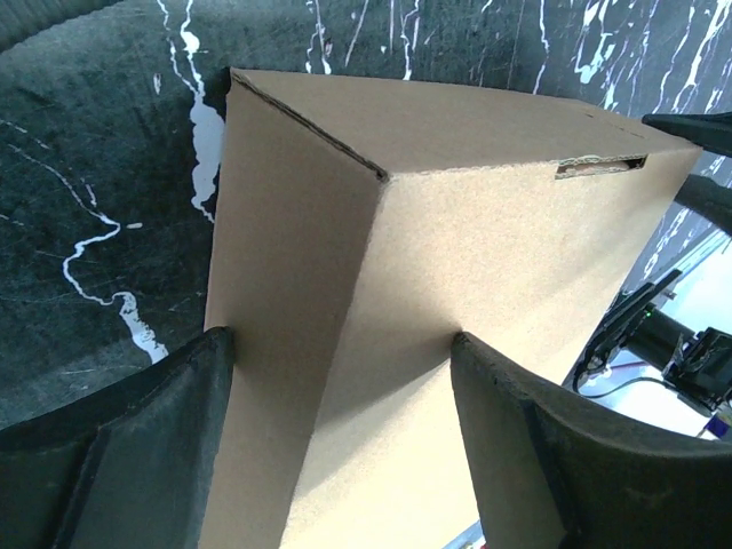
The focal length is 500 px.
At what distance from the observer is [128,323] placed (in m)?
0.142

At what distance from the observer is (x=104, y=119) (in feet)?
0.355

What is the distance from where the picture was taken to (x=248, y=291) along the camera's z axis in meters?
0.130

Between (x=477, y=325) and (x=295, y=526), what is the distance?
7.9 centimetres

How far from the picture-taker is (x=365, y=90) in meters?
0.134

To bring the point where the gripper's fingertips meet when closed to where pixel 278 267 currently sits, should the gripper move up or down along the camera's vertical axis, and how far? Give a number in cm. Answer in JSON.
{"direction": "up", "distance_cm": 2.1}

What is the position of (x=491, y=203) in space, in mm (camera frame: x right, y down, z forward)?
(29, -16, 115)

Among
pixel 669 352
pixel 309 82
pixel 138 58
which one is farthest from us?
pixel 669 352

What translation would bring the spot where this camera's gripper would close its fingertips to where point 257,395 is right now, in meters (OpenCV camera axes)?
(-0.022, 0.014, -0.014)

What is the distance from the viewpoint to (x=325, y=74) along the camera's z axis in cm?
13.9

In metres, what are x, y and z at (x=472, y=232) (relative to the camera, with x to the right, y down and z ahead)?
(0.025, -0.010, 0.116)

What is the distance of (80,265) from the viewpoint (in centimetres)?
12.3

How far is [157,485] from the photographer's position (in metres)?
0.088

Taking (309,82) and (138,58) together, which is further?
(309,82)

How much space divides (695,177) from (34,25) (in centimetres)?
25.5

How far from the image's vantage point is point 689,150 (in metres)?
0.191

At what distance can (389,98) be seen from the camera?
134mm

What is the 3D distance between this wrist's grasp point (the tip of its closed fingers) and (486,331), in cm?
4.6

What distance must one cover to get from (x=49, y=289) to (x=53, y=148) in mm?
37

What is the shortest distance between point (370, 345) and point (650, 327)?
23.88 inches

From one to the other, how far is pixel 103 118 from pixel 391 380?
9.3 cm

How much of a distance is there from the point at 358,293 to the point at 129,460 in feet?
0.164

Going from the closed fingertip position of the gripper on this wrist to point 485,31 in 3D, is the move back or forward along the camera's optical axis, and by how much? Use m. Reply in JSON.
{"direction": "forward", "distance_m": 0.025}

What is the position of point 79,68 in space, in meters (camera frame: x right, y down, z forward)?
(-0.059, -0.043, 0.100)

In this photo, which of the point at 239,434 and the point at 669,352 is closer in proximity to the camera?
the point at 239,434

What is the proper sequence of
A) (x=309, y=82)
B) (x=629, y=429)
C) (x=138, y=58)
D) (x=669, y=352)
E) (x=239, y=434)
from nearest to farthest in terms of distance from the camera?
(x=629, y=429), (x=138, y=58), (x=309, y=82), (x=239, y=434), (x=669, y=352)
